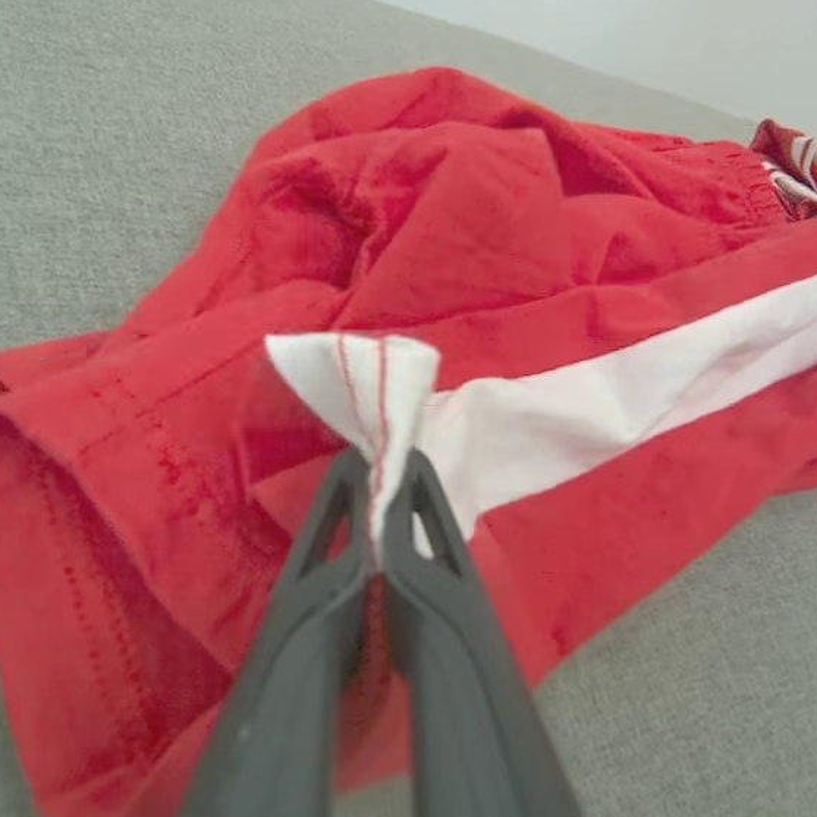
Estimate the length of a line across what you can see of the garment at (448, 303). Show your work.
Physical size ~ 14.0 cm
Edge pixels: (334, 94), (618, 614)
Size in pixels = sqrt((618 - 334)**2 + (614 - 94)**2) = 592 px
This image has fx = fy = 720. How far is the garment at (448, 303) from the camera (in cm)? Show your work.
Depth = focal length * physical size / size in pixels = 720 * 14.0 / 592 = 17.0 cm
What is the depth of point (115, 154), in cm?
18.2
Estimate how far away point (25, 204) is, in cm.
16.0
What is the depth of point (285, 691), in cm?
6.4
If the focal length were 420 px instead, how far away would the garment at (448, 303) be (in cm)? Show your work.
Depth = focal length * physical size / size in pixels = 420 * 14.0 / 592 = 9.9 cm
